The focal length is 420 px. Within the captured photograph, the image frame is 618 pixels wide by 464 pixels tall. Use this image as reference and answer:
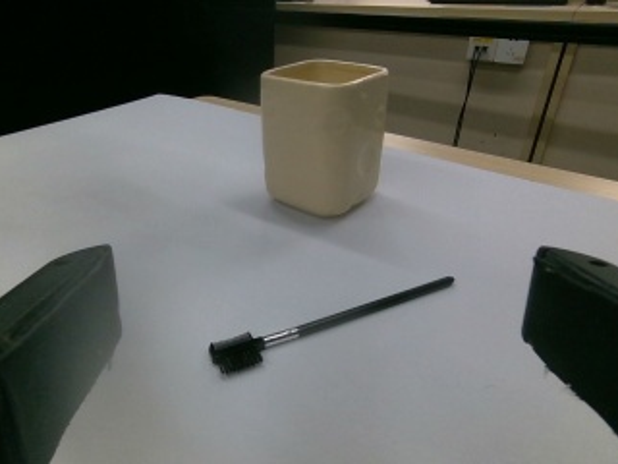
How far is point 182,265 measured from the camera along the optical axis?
0.964 feet

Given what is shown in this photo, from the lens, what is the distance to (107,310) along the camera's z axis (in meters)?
0.08

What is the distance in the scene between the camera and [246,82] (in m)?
1.36

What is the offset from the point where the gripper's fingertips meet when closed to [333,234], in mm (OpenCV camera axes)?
(17, -6, 217)

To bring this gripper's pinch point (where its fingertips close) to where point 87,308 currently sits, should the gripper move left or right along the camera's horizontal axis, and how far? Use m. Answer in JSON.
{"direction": "left", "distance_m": 0.042}

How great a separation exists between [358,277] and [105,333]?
8.61 inches

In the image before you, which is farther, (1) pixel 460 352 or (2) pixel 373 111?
(2) pixel 373 111

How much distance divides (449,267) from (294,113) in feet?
0.51

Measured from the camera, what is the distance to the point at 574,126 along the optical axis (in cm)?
132.4

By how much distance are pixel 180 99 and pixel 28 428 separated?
0.68 meters

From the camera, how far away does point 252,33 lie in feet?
4.30

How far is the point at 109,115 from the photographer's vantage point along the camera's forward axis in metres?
0.61

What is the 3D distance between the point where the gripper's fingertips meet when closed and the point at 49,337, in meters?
0.07

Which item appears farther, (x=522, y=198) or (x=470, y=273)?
(x=522, y=198)

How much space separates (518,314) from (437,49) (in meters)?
1.37

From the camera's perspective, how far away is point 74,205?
0.37 metres

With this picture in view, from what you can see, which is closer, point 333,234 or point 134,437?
point 134,437

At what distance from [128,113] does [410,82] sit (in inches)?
45.70

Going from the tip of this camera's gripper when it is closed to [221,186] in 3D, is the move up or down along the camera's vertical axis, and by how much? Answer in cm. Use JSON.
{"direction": "up", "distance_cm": 5.2}

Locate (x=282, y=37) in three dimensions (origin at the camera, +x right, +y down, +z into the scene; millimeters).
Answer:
(-109, -799, 1714)

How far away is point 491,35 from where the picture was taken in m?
1.28

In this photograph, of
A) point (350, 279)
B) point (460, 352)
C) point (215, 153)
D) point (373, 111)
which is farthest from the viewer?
point (215, 153)

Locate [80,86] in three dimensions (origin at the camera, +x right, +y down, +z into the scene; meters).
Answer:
(-0.510, -0.325, 0.895)

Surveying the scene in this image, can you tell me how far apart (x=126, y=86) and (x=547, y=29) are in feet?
3.76

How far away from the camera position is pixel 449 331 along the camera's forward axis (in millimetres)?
244

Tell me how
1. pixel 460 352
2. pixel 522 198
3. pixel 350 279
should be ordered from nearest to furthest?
1. pixel 460 352
2. pixel 350 279
3. pixel 522 198

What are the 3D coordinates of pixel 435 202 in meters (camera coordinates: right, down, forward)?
(0.111, -0.027, 0.379)
